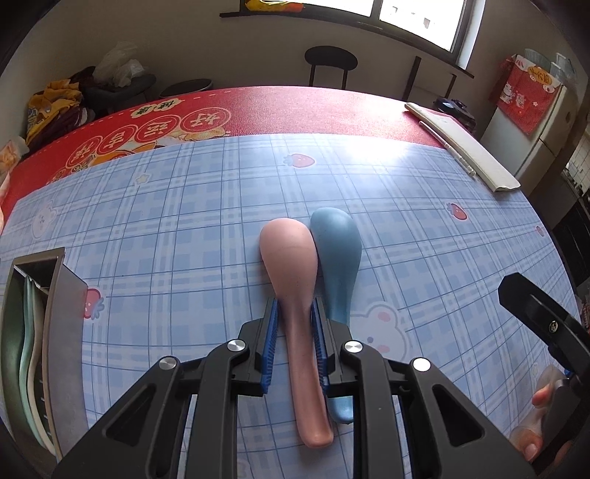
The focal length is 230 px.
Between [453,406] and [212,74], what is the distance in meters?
1.19

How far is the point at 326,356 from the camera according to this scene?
0.07m

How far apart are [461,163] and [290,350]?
13.98 inches

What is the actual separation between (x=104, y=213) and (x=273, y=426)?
0.22 meters

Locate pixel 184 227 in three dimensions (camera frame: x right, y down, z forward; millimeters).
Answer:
(-81, -13, 156)

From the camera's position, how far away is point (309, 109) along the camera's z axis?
29.1 centimetres

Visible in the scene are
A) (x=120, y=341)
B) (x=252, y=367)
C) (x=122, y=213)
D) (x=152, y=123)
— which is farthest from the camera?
(x=152, y=123)

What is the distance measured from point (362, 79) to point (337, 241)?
48.16 inches

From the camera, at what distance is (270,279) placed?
0.13m

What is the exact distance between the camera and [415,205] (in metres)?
0.19

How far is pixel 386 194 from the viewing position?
19.8 centimetres

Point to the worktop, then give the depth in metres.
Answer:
(184,221), 0.159 metres

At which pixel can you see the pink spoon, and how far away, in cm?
(295, 295), 11.9 cm

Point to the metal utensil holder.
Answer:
(55, 332)

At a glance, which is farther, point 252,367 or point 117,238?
point 117,238

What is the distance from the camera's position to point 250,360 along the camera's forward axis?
73mm

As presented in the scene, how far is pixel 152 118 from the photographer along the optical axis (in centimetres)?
26.3

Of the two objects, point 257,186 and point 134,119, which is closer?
point 257,186

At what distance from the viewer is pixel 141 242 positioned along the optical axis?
0.474ft

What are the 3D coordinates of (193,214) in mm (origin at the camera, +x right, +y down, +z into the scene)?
(-78, -24, 163)
